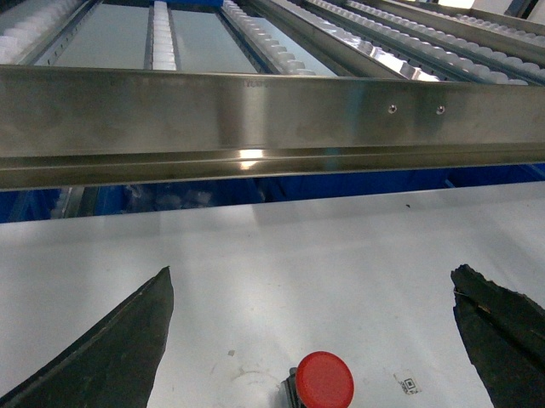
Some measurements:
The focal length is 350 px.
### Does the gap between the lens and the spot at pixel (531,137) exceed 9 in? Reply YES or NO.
YES

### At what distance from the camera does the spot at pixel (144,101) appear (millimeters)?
About 255 mm

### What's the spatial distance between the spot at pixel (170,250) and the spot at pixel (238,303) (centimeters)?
About 9.1 cm

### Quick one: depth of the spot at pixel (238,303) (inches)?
About 12.8 in

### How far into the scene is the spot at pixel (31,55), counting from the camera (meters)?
About 0.371 m

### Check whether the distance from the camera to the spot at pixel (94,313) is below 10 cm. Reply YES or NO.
NO

